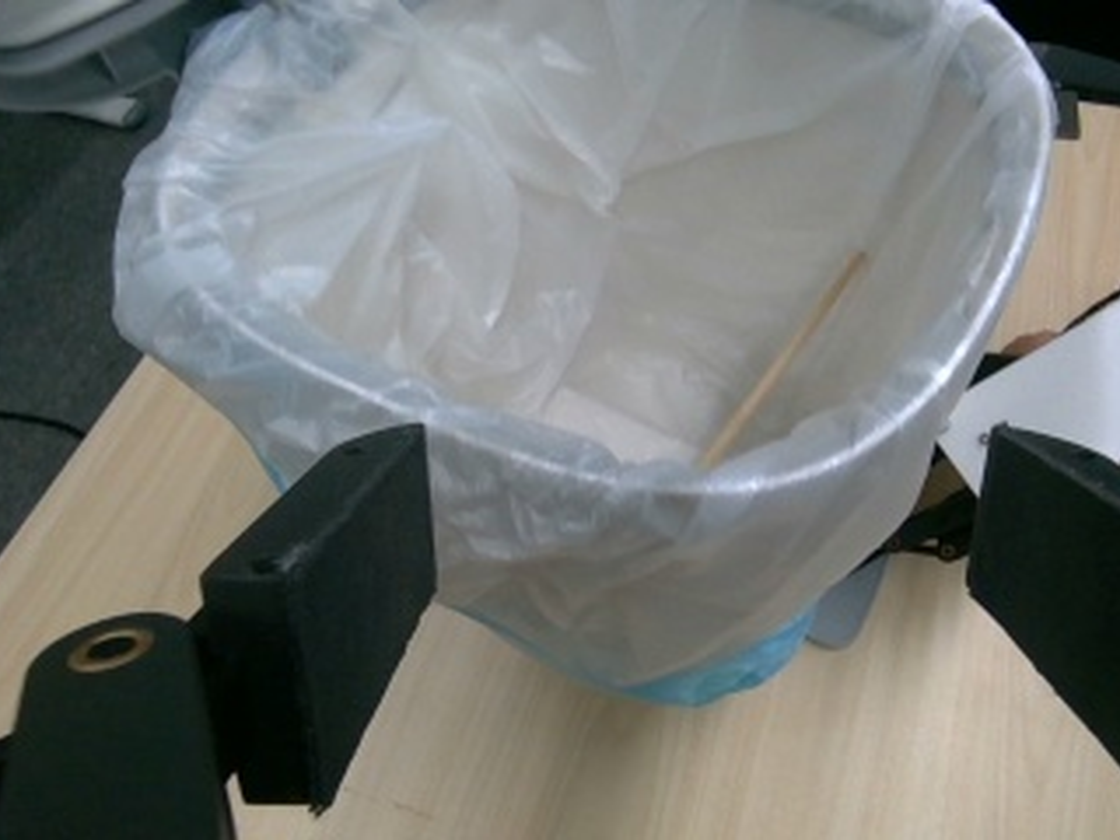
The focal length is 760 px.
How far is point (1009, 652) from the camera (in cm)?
34.9
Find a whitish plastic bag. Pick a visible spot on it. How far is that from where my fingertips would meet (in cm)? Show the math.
Where the fingertips would meet: pixel (701, 470), depth ≈ 11.4 cm
Whitish plastic bag: pixel (498, 218), depth ≈ 29.3 cm
Forward = object depth − fingertip depth = 29.3 − 11.4 = 17.9 cm
Right of the fingertips ≈ -6.3 cm
Down from the fingertips ≈ -8.5 cm
Total distance = √(forward² + right² + down²) = √(17.9² + (-6.3)² + (-8.5)²) = 20.8 cm
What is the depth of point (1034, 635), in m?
0.090
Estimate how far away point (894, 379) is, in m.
0.149
